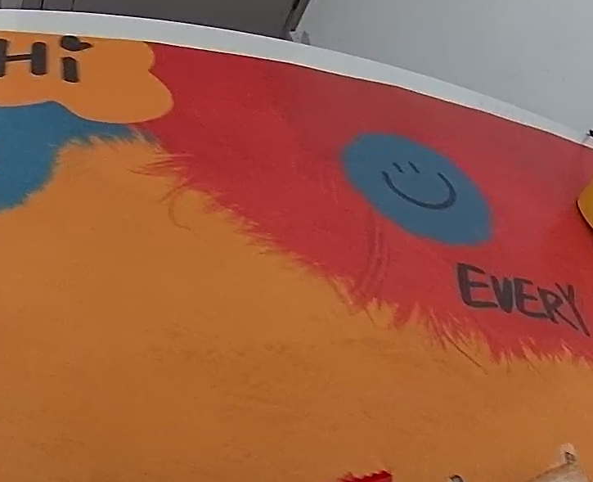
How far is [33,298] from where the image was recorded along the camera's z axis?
197 millimetres

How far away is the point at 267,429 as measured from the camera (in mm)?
195

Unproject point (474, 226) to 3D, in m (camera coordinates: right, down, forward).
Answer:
(0.099, -0.010, 0.331)

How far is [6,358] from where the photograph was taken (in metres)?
0.177

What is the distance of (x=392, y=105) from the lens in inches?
15.47

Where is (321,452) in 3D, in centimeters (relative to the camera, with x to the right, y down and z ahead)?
(0.8, 7.1, 19.6)

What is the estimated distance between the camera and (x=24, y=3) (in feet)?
5.192

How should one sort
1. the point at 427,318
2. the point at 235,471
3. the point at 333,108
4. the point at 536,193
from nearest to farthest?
1. the point at 235,471
2. the point at 427,318
3. the point at 333,108
4. the point at 536,193

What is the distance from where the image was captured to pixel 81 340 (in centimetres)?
19.2

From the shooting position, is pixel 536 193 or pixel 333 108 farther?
pixel 536 193

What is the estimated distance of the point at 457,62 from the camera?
120.1 cm

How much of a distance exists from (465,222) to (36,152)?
0.729 feet

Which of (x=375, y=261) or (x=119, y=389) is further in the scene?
(x=375, y=261)

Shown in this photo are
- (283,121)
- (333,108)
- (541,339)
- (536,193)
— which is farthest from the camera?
(536,193)

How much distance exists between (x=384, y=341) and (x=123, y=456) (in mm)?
117

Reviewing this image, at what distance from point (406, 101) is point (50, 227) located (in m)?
0.267

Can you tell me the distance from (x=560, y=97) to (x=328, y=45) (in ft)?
2.972

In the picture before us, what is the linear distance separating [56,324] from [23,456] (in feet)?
0.162

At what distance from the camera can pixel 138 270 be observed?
0.728ft

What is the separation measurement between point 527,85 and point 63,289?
0.996 meters

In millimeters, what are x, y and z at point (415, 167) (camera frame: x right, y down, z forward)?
(68, -44, 349)

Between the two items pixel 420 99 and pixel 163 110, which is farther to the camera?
pixel 420 99

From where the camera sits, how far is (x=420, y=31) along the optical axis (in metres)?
1.321
